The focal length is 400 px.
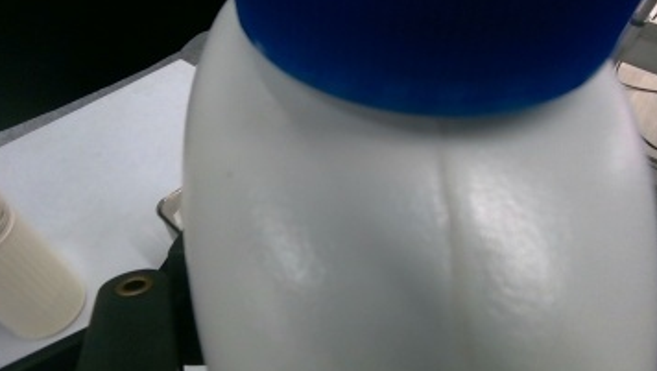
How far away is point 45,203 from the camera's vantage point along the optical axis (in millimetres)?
388

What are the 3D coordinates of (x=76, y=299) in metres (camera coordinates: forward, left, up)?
(0.317, 0.202, -0.092)

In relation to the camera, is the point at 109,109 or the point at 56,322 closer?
the point at 56,322

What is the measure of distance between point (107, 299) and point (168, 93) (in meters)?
0.494

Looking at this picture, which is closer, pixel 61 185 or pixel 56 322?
pixel 56 322

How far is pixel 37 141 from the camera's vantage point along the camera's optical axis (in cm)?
44.5

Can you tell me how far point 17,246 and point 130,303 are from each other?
0.243 m

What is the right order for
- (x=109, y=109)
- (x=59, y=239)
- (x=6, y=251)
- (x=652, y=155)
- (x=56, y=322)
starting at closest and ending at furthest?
(x=6, y=251) < (x=56, y=322) < (x=59, y=239) < (x=109, y=109) < (x=652, y=155)

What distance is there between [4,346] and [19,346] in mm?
11

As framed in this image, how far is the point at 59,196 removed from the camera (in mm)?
396

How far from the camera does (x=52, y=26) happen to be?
3.126 ft

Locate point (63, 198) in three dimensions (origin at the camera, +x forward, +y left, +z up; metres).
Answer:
(0.394, 0.264, -0.013)

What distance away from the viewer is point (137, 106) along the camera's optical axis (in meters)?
0.492

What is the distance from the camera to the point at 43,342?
0.306 m

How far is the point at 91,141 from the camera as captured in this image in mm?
448

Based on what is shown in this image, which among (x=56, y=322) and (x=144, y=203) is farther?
(x=144, y=203)

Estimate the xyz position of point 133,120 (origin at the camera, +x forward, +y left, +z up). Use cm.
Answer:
(47.5, 23.3, 7.7)

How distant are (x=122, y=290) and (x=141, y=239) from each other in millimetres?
328

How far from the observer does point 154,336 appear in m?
0.061

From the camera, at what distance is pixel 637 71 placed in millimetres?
1771

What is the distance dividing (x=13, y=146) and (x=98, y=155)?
0.322ft

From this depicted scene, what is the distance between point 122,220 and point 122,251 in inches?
1.44

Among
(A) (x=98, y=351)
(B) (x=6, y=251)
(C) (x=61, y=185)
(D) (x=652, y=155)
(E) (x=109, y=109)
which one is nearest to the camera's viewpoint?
(A) (x=98, y=351)
